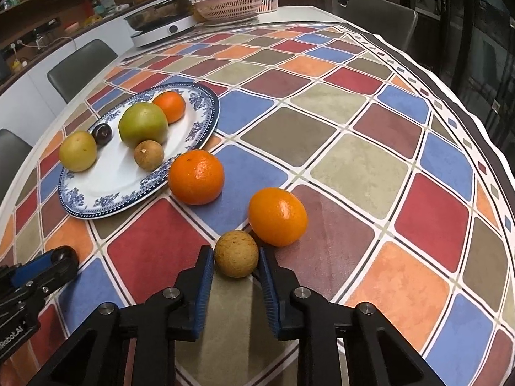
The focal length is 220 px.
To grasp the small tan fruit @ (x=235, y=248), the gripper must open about 24 mm.
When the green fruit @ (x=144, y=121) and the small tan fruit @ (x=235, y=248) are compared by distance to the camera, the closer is the small tan fruit.
